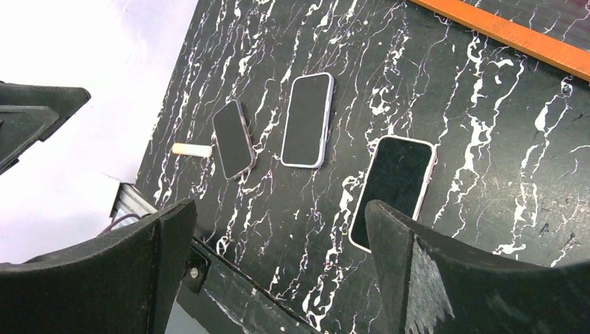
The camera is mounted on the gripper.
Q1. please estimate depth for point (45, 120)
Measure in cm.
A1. 23.8 cm

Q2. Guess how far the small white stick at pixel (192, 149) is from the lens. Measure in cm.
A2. 63.0 cm

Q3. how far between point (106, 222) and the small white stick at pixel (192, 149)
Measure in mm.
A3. 377 mm

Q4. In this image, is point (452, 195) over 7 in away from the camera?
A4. yep

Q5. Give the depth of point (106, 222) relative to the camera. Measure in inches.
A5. 31.3 in

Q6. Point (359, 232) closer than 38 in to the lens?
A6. yep

